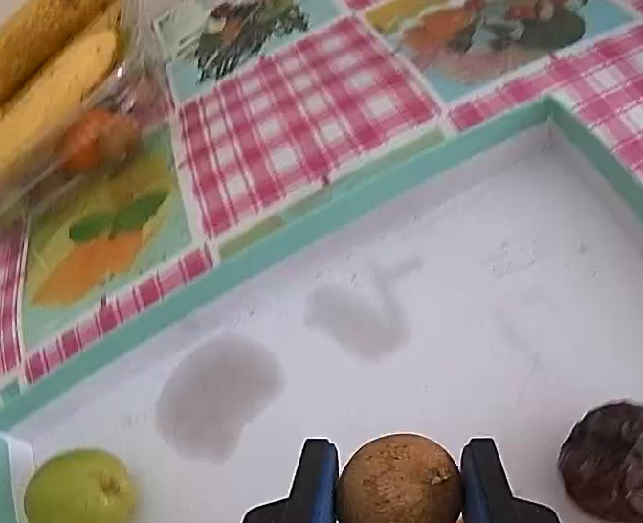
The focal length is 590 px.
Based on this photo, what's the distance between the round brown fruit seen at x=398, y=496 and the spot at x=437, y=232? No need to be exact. Best guess: 15 centimeters.
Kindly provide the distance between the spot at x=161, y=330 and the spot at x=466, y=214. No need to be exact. 13 centimeters
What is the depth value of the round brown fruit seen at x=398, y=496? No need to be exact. 10 centimeters.
